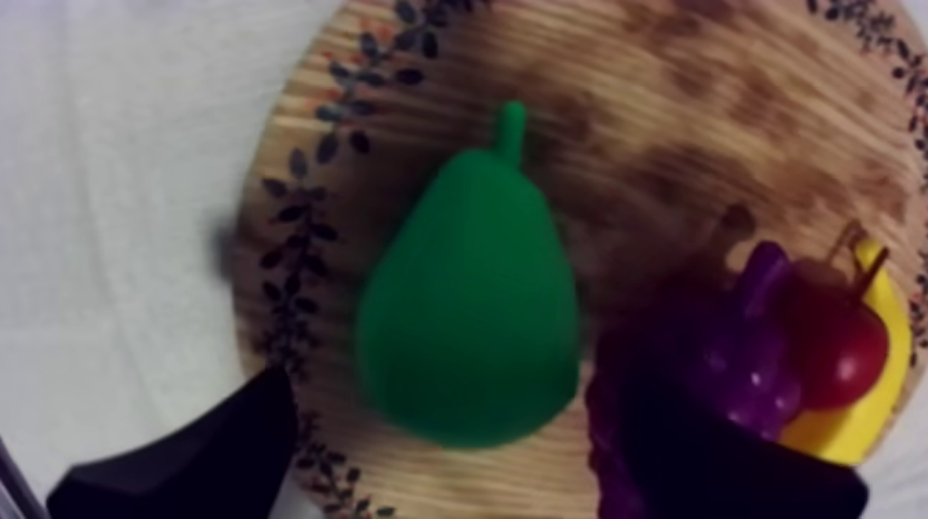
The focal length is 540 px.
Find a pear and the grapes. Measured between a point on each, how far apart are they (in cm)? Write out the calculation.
Pear: at (471, 311), depth ~ 12.5 cm
Grapes: at (746, 360), depth ~ 13.6 cm
Offset in the image plane ~ 7.9 cm
Depth offset = 13.6 - 12.5 = 1.1 cm
Distance = sqrt(offset in the image plane**2 + depth offset**2) = sqrt(7.9**2 + 1.1**2) = 8.0 cm
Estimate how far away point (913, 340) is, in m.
0.187
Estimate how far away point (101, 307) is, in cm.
16.3
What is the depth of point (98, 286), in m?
0.161
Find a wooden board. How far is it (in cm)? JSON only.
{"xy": [691, 123], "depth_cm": 15.8}
